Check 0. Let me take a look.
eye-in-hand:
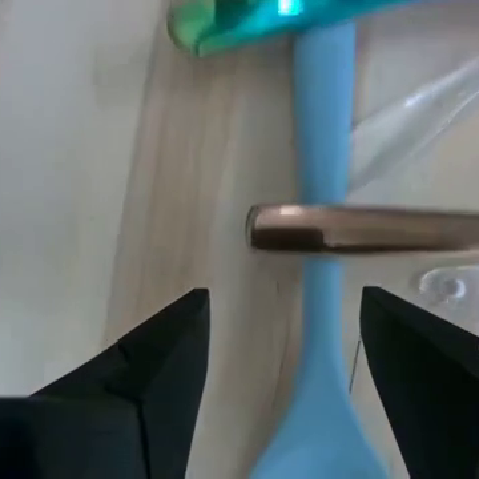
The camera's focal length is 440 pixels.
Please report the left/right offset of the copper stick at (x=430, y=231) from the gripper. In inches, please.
1.5 inches right
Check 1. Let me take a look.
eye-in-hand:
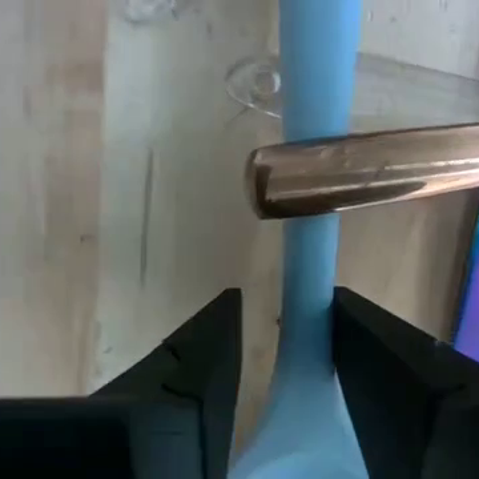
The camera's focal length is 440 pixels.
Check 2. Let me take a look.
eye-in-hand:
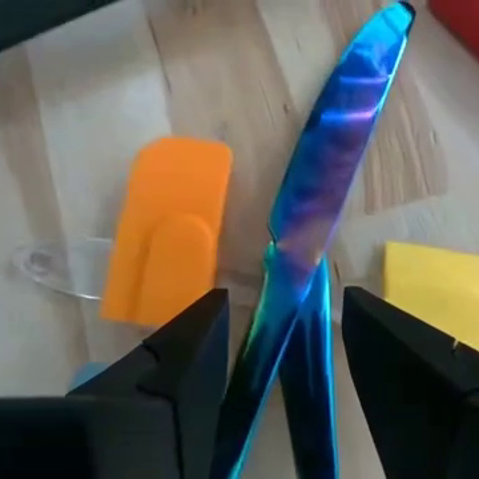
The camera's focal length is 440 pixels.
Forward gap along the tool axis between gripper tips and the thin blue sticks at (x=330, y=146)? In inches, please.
roughly 1.4 inches
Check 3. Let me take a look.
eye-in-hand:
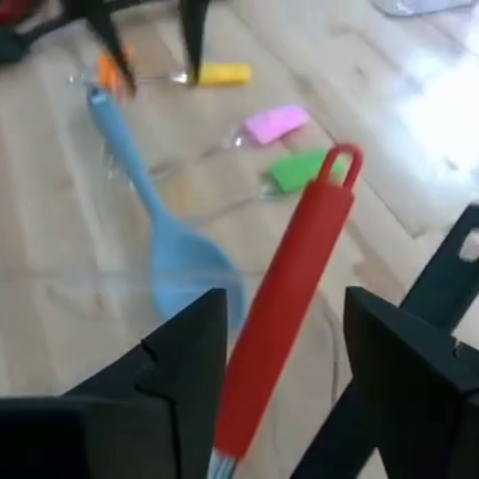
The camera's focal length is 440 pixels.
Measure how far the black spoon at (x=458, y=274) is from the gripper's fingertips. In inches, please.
roughly 4.1 inches
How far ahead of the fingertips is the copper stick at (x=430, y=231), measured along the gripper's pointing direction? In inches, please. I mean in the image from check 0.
roughly 0.8 inches
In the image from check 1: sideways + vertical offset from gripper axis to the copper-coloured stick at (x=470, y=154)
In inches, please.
1.3 inches right and 1.6 inches up
